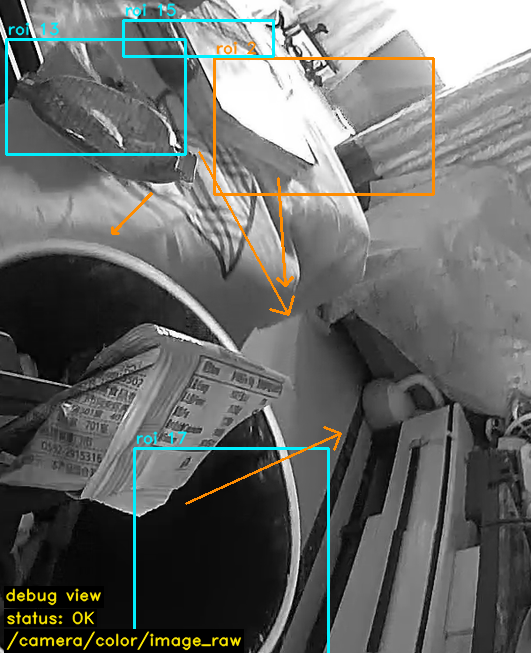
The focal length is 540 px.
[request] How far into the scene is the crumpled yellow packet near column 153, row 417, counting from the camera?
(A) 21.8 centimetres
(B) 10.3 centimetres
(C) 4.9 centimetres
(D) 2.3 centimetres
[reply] (B)
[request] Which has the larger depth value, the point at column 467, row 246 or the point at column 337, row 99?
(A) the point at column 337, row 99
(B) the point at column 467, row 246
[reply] (A)
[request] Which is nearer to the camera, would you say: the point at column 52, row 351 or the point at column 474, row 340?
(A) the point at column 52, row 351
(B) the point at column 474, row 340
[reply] (A)
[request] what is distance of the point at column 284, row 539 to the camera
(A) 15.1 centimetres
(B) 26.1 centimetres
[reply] (B)
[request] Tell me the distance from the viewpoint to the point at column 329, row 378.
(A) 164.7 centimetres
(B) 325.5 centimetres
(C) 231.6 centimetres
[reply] (A)
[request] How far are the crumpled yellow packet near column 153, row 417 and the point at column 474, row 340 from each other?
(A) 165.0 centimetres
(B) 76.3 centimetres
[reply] (A)
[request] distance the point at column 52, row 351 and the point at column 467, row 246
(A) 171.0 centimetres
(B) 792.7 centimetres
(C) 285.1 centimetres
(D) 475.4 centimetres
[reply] (A)
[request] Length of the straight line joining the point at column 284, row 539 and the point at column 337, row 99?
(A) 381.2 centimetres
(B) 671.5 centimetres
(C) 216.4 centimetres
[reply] (A)
